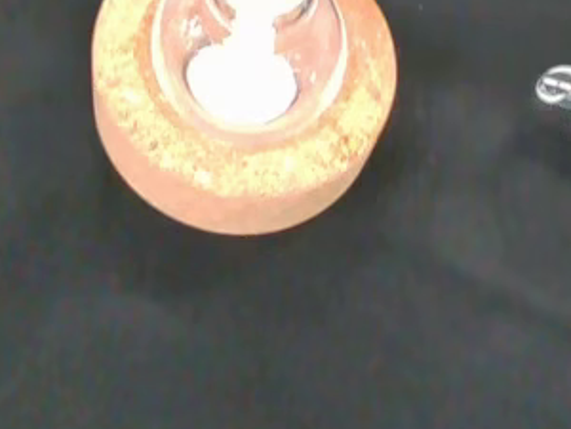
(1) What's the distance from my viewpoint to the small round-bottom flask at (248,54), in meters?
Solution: 0.288 m.
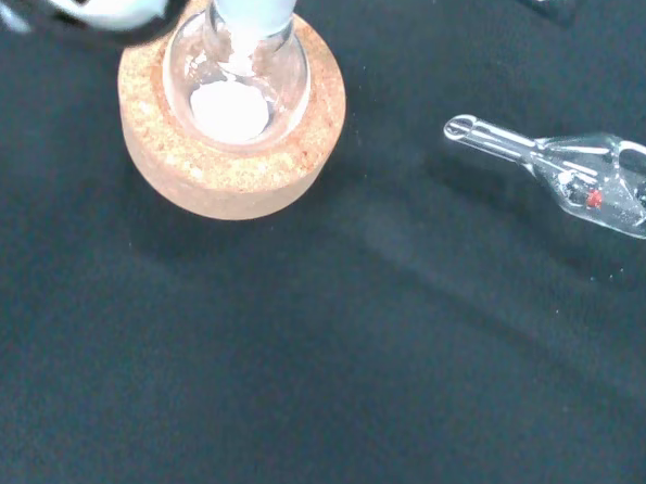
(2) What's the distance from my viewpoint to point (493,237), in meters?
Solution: 0.271 m.
